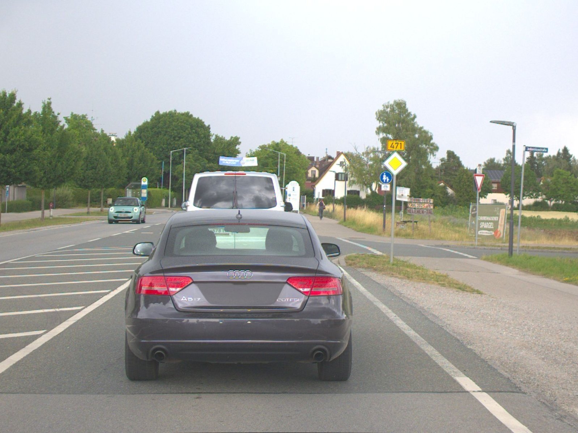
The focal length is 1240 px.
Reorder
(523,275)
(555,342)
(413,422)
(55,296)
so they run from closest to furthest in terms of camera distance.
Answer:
(413,422) < (555,342) < (55,296) < (523,275)

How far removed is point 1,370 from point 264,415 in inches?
122

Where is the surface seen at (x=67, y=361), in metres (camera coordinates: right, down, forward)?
(-2.01, 1.31, 11.22)

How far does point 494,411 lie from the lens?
8.78m

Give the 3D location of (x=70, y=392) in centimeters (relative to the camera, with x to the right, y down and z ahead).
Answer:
(-169, 135, 952)

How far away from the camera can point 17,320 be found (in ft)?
48.6

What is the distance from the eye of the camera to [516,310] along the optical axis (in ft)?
61.2

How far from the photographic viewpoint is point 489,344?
13250mm

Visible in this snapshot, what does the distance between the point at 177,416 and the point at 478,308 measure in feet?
33.7

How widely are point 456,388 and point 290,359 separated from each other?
163 centimetres

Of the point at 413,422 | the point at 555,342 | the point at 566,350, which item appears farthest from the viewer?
the point at 555,342

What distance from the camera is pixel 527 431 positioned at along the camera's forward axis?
8.06 meters

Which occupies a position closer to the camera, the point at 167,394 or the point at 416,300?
the point at 167,394

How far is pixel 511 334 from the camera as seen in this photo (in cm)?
1451

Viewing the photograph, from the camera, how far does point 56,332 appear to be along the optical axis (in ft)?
44.3

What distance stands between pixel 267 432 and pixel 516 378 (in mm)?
3568

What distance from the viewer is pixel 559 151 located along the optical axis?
38288mm

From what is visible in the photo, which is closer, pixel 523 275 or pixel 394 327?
pixel 394 327

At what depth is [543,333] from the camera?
587 inches

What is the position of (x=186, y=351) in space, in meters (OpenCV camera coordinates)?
(-0.73, 0.97, 8.88)

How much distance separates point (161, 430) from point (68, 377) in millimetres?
2387

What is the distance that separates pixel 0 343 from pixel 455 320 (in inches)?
245

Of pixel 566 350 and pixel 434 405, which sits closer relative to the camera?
pixel 434 405
